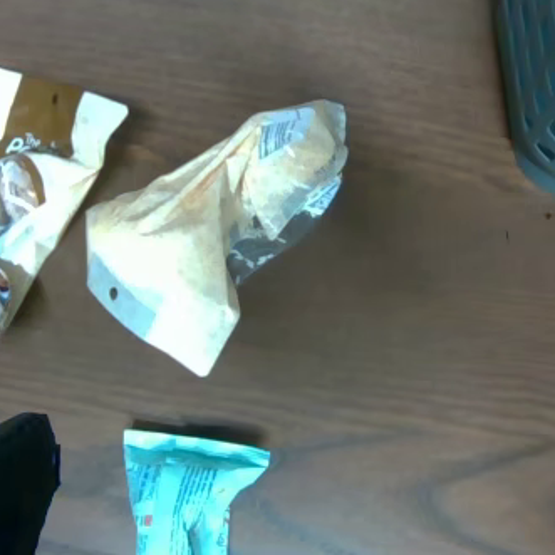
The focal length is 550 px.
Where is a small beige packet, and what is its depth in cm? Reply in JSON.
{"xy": [181, 237], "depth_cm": 31.5}
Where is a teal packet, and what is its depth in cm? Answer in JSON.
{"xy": [188, 472], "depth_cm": 29.2}
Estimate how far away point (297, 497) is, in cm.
33.1
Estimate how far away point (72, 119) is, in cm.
35.3
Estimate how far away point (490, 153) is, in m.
0.421
